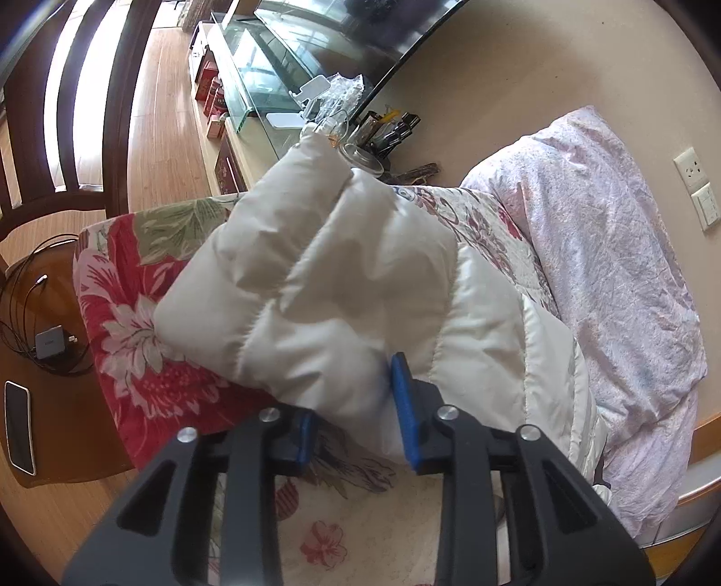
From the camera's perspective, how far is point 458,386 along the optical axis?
14.1cm

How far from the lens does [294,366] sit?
90 mm

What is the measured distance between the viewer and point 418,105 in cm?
65.7

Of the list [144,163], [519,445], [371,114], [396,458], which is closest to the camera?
[519,445]

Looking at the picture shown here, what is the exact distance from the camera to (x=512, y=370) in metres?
0.169

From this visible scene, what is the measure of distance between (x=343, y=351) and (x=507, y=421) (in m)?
0.125

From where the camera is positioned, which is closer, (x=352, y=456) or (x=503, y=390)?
(x=352, y=456)

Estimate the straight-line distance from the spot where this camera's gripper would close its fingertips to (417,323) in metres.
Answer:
0.039

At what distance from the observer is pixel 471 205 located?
0.321 metres

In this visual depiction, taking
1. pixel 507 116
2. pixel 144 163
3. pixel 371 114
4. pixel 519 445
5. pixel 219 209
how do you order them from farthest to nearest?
pixel 144 163
pixel 371 114
pixel 507 116
pixel 219 209
pixel 519 445

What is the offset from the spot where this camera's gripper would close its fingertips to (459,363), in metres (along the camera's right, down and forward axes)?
(0.058, 0.005, 0.018)

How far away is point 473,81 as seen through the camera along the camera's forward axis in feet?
1.701

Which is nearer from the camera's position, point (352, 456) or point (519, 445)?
point (519, 445)

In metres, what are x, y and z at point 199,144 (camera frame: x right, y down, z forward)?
(-0.758, -0.715, 1.017)

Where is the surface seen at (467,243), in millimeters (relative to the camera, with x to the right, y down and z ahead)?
(110, -52, 263)

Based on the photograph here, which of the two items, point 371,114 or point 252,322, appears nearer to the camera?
point 252,322

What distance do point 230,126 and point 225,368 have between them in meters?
0.881

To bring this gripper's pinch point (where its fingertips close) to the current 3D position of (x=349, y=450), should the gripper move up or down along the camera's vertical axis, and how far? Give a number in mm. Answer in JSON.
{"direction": "down", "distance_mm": 41}

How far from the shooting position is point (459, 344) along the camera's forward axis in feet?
0.507

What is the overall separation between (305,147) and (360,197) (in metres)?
0.037

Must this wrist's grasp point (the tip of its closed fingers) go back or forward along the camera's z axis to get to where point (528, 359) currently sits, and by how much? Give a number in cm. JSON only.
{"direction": "forward", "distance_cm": 6.2}

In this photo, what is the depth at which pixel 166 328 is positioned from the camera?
83 millimetres

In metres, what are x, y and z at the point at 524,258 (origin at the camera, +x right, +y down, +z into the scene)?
(0.253, -0.054, 0.369)

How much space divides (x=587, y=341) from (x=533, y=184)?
0.281 meters

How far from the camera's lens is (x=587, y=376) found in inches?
8.53

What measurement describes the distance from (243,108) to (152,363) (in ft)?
2.719

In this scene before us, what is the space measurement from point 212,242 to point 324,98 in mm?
688
